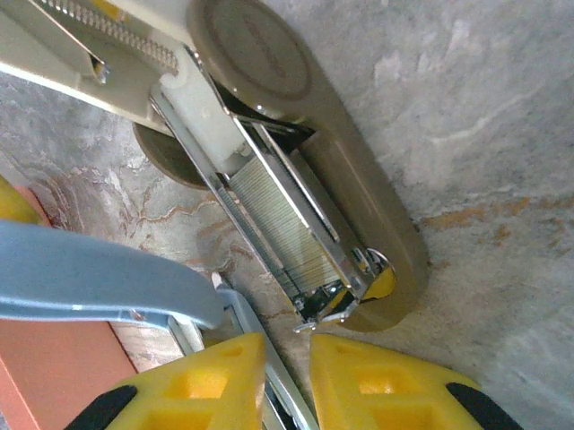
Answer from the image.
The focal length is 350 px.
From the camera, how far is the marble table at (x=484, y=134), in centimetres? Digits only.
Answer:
5
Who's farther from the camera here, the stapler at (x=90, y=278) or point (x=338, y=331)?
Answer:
point (x=338, y=331)
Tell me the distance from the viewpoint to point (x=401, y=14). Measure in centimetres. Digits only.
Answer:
6
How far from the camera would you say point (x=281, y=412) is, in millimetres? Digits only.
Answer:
104
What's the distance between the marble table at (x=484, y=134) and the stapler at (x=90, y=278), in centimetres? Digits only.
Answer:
7
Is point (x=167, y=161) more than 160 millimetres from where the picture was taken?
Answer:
no
